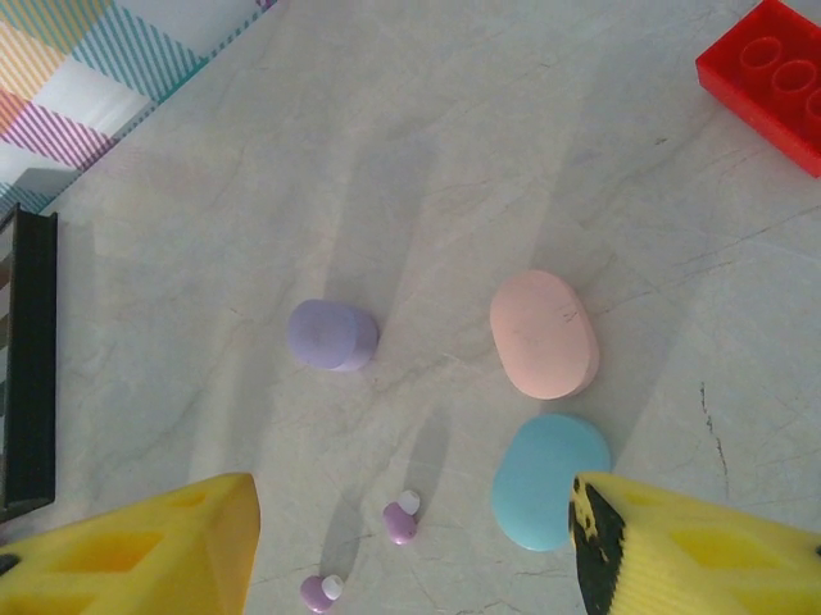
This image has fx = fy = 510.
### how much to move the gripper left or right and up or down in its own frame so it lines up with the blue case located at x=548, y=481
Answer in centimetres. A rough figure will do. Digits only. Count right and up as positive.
6, -9

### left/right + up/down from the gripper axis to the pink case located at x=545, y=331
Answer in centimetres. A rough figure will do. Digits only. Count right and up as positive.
6, -3

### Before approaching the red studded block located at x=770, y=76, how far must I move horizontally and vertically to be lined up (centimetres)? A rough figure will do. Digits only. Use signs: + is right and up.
14, 7

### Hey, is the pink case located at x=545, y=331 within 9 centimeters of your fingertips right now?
Nope

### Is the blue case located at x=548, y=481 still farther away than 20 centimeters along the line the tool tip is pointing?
Nope

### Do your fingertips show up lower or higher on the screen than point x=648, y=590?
Higher

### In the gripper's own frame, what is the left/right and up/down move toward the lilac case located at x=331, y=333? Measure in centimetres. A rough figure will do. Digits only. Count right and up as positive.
-4, -7

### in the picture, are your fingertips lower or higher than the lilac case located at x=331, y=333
Lower

